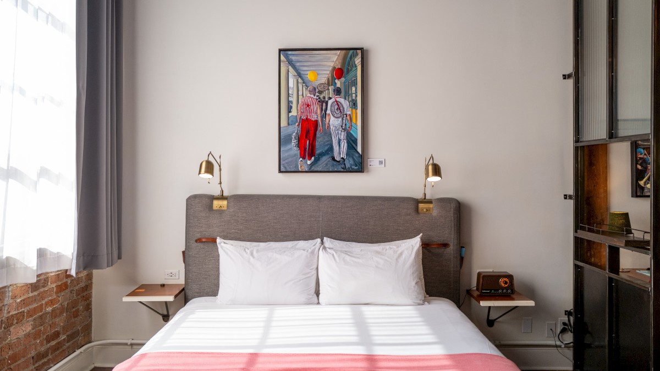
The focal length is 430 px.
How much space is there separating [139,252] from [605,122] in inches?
119

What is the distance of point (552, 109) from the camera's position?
2914 mm

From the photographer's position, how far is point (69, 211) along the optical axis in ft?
7.78

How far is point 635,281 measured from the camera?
2166 mm

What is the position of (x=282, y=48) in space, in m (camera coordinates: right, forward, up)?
(-0.32, 2.91, 0.93)

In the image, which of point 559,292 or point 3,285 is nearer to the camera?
point 3,285

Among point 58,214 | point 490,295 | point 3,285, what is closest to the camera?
point 3,285

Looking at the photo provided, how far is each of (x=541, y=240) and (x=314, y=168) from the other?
162cm

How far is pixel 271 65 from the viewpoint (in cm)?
293

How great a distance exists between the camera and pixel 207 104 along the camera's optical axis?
9.62 feet

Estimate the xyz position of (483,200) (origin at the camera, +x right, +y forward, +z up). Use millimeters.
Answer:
(1042, 2922, -105)

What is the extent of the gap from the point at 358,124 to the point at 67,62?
68.3 inches

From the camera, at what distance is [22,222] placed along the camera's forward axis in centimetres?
202

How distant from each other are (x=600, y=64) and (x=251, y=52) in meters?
2.16

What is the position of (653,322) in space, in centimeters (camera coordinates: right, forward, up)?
(152, 202, -65)

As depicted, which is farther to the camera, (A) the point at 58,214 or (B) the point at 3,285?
(A) the point at 58,214

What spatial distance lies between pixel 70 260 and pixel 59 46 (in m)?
1.16

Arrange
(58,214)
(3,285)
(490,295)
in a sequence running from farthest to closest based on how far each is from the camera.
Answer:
(490,295), (58,214), (3,285)

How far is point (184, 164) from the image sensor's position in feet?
9.63

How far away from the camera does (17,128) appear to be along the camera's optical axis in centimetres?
198

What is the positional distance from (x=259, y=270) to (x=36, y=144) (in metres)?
1.30

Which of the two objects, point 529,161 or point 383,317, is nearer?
point 383,317

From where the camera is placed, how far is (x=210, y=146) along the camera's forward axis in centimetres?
293
